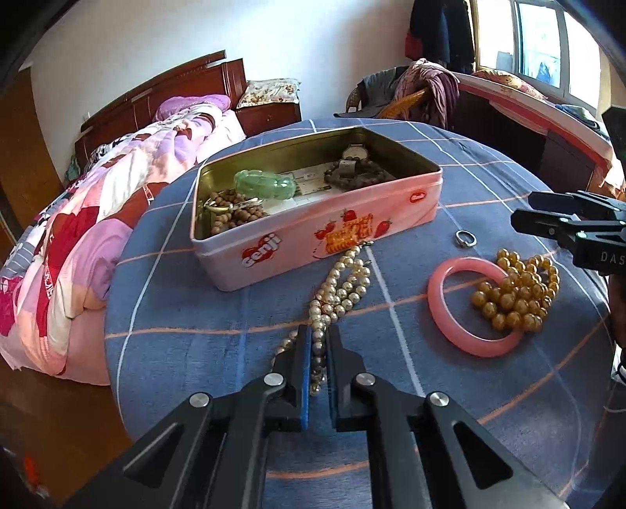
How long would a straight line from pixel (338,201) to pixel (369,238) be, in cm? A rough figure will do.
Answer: 4 centimetres
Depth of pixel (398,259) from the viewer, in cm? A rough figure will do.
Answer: 17 centimetres
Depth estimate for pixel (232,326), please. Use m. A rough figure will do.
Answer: 0.14 metres
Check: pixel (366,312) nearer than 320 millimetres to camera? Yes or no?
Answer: yes
